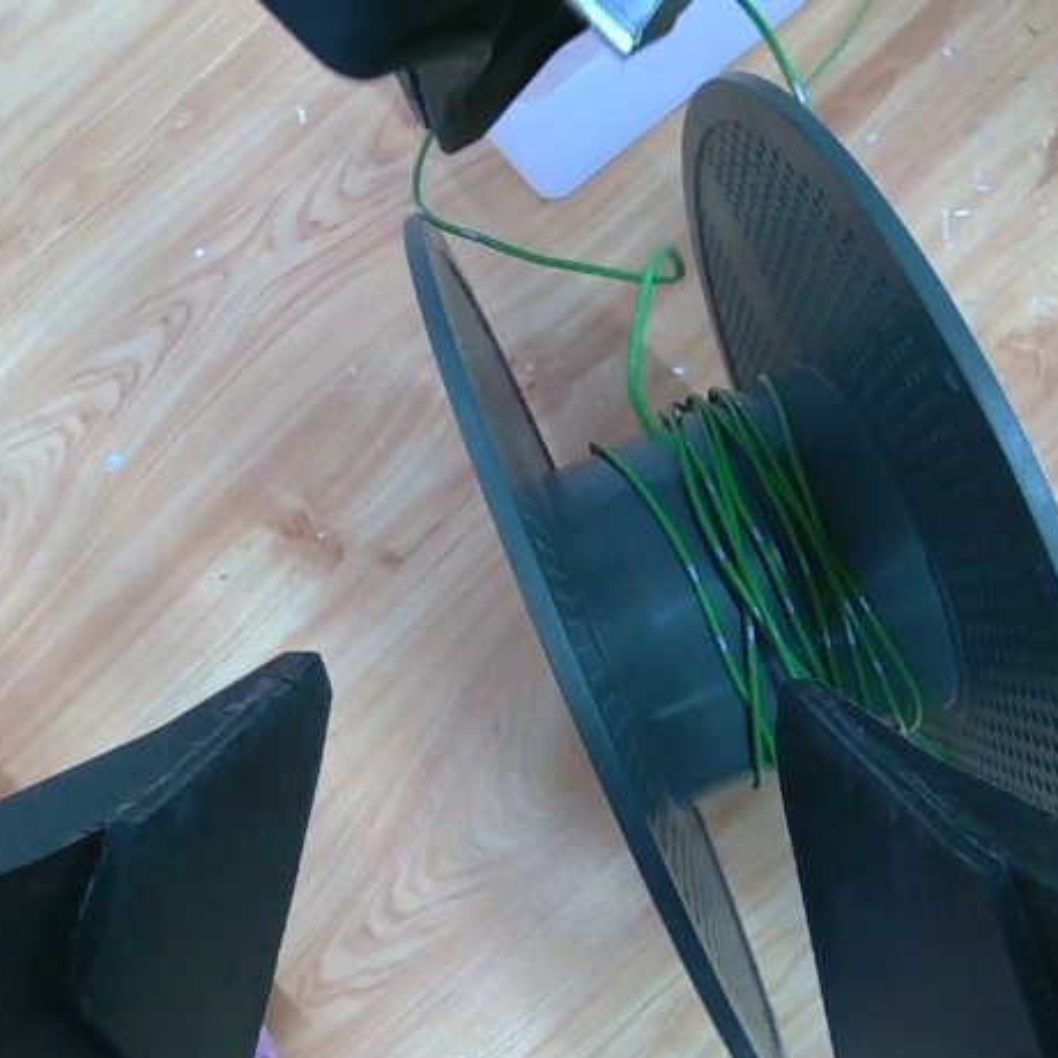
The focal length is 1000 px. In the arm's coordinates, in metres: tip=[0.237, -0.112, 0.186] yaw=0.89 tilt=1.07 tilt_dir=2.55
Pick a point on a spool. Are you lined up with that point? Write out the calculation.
Spool: at (838, 323)
Spot straight below the gripper: (643, 722)
Error right in the picture ~ 0.046 m
Error up in the picture ~ 0.063 m
Picture right, in the arm's axes = (cos(yaw), sin(yaw)) = (cos(0.89), sin(0.89)) = (0.629, 0.777)
Picture up, in the arm's axes = (-sin(yaw), cos(yaw)) = (-0.777, 0.629)
Move = error right * picture right + error up * picture up = 0.046 * (0.629, 0.777) + 0.063 * (-0.777, 0.629) = (-0.020, 0.075) m
Goal = tip + move = (0.237, -0.112) + (-0.020, 0.075) = (0.217, -0.037) m
Length of the move = sqrt((-0.020)**2 + 0.075**2) = 0.078 m
Lined up (within 0.02 m)? 0.078 >= 0.02, so no
